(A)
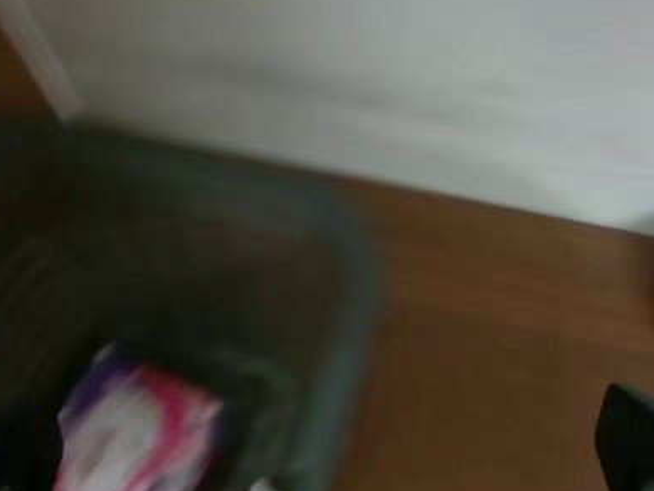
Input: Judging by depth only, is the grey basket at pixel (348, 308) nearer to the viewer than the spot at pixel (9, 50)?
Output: Yes.
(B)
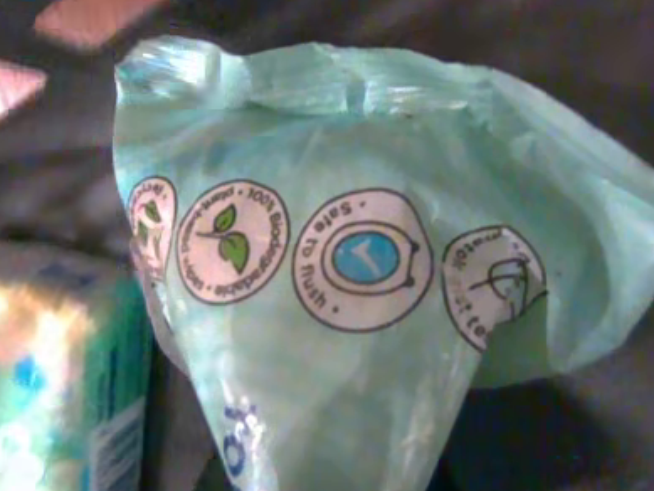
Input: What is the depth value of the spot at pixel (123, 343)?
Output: 0.102 metres.
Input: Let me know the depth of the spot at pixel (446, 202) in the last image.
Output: 0.077 metres.
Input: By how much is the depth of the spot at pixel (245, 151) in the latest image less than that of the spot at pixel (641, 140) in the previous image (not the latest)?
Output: 0.441 metres.
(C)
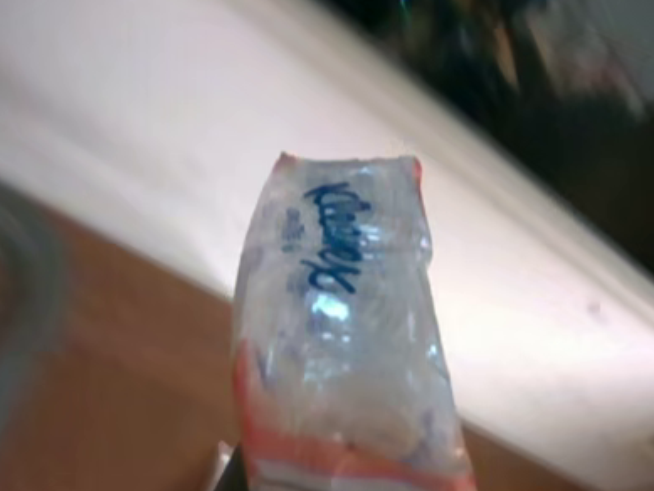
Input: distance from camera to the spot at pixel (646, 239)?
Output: 1.197 metres.
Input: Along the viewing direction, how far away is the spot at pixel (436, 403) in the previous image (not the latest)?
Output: 0.074 metres.
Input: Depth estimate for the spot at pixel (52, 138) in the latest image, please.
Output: 0.603 metres.
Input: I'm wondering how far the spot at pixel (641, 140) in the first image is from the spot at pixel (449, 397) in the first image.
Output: 0.316 metres.
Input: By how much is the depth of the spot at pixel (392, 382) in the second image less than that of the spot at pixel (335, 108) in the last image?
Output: 0.468 metres.
